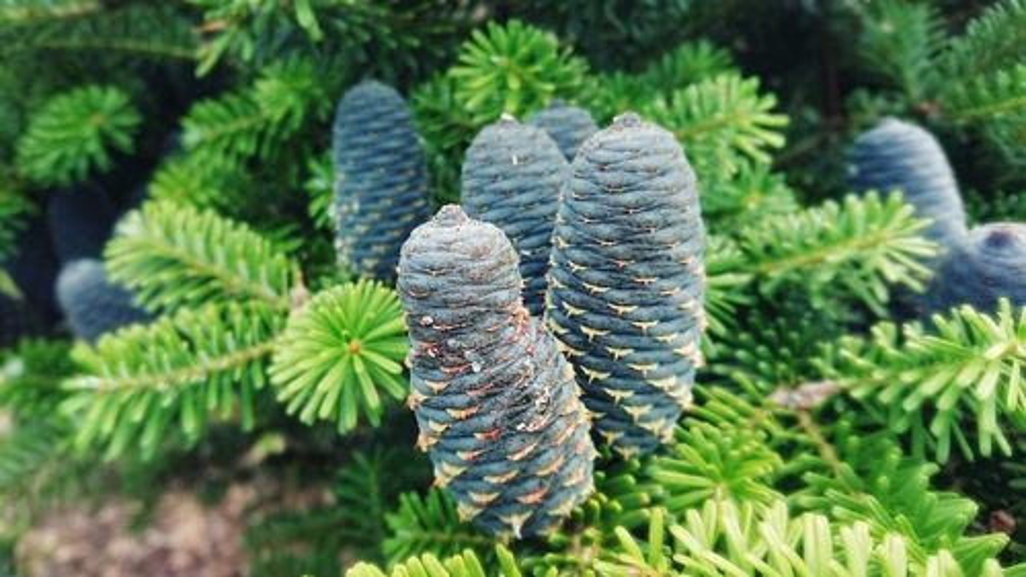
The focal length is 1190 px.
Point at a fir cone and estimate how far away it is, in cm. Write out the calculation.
Pixel: (628, 282)
Opposite edges: (628, 113), (633, 454)
Span in the image = √((633 - 628)² + (454 - 113)²) = 341 px
Actual span ≈ 6.2 cm
Distance = focal length · actual span / span in the image = 1190 · 6.2 / 341 = 21.6 cm
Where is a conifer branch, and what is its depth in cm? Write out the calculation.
Pixel: (171, 376)
Opposite edges: (72, 417), (280, 329)
Span in the image = √((280 - 72)² + (417 - 329)²) = 226 px
Actual span ≈ 4.9 cm
Distance = focal length · actual span / span in the image = 1190 · 4.9 / 226 = 25.8 cm
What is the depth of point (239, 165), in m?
0.328
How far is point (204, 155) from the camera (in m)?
0.318
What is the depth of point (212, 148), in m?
0.320
